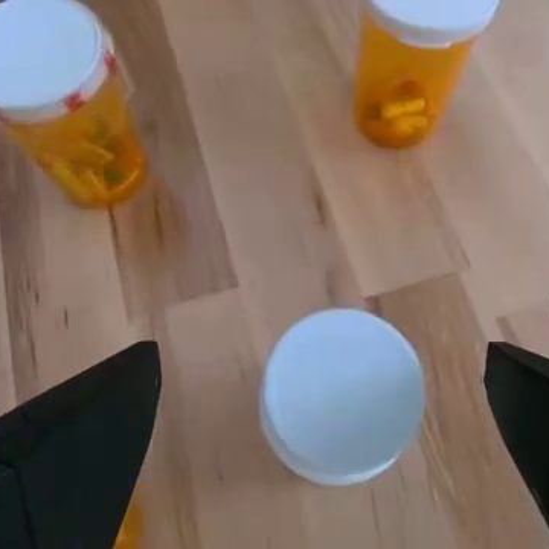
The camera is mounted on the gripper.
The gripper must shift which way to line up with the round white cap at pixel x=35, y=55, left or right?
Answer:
Left.
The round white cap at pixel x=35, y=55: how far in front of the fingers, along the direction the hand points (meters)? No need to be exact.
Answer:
0.07 m.
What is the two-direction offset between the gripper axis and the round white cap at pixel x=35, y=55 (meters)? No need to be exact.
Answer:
Left by 0.09 m; up by 0.07 m.
